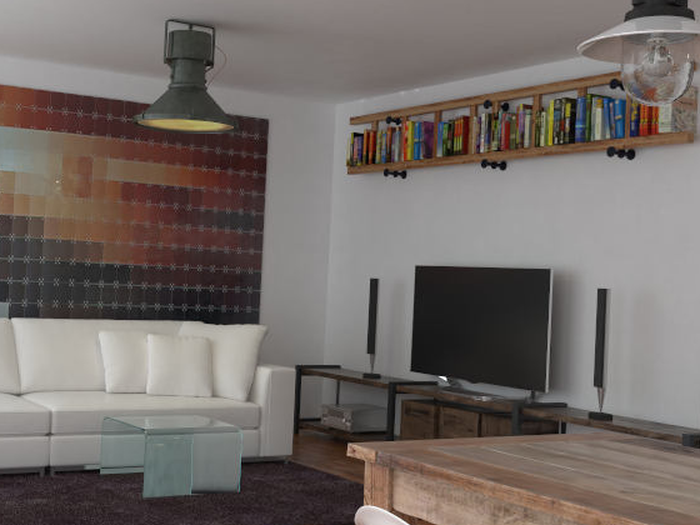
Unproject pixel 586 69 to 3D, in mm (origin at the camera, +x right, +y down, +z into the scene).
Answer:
(1353, -1110, 6503)

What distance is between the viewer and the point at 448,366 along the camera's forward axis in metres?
7.08

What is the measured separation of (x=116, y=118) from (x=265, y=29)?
1895 millimetres

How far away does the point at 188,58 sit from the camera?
229 inches

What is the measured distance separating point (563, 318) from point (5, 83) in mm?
3833

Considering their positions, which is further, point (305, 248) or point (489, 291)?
point (305, 248)

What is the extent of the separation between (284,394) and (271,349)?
5.39 ft

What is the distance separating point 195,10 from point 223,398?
232 centimetres

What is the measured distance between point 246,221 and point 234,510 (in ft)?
10.6

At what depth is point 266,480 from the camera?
6.14 metres

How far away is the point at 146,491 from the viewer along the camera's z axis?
5463 mm

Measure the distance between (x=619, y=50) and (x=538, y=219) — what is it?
3.93 meters

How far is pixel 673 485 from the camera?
2.52 m

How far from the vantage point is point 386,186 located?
802 centimetres

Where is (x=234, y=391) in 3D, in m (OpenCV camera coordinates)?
(-0.69, 0.77, 6.58)

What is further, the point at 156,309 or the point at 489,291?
the point at 156,309

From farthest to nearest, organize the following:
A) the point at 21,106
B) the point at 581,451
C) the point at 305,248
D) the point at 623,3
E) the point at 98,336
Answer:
the point at 305,248, the point at 21,106, the point at 98,336, the point at 623,3, the point at 581,451

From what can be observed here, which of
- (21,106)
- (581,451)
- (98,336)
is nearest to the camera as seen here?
(581,451)

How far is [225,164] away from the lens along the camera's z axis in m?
8.04

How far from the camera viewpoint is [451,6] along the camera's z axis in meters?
5.45

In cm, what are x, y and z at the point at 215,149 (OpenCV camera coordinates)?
(-98, -82, 799)

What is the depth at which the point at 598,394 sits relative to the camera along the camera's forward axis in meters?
5.98

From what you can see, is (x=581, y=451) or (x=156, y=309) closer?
(x=581, y=451)
